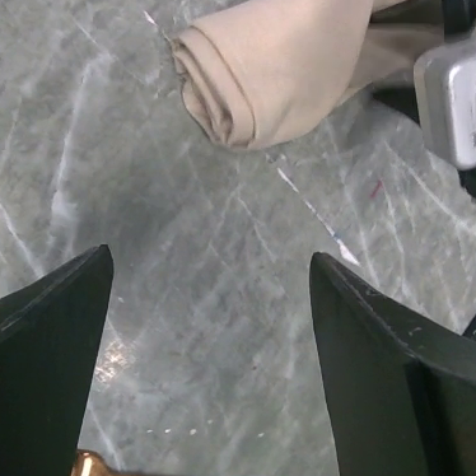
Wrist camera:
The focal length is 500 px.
* **the gold spoon lateral side:** Left
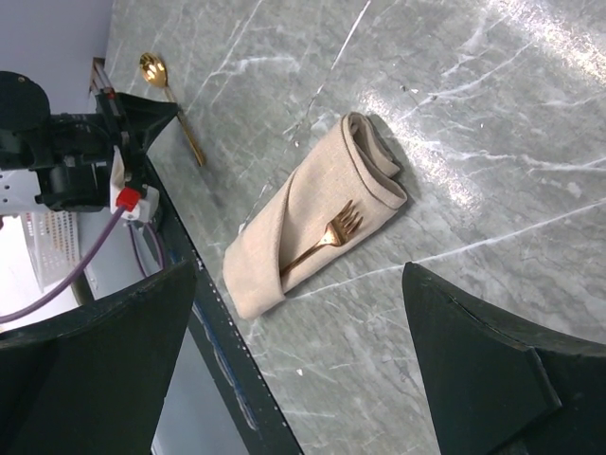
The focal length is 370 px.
* **the fork lateral side:** Right
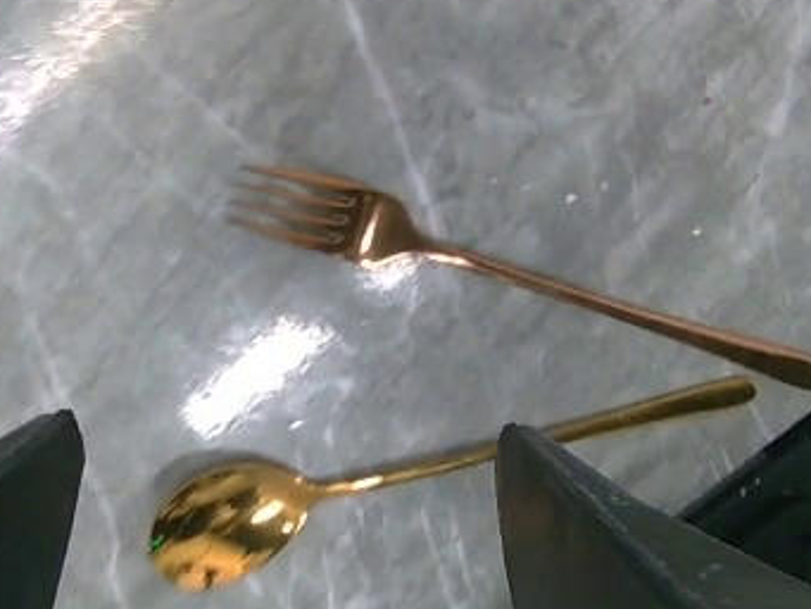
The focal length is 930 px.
* **the gold spoon lateral side:** Left
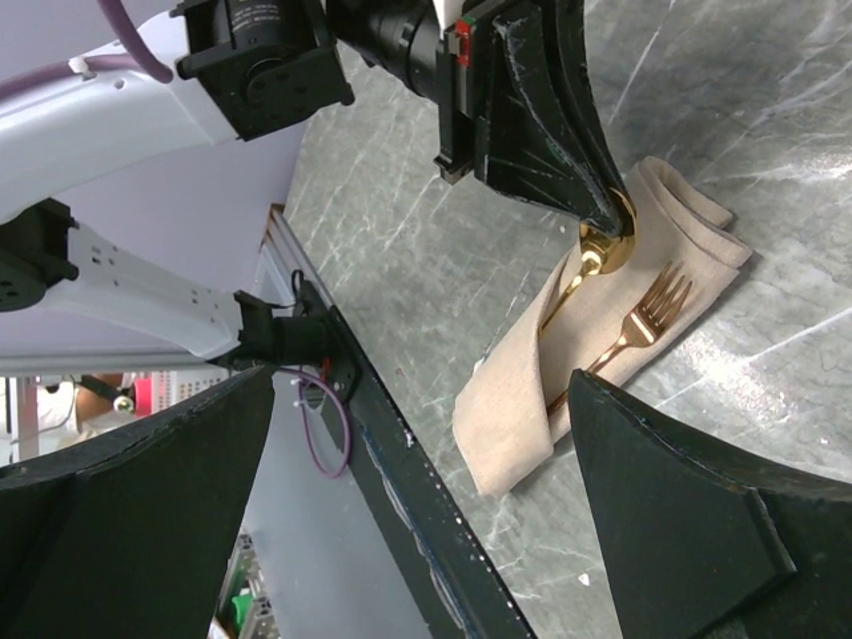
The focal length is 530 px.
* **the gold spoon lateral side:** Right
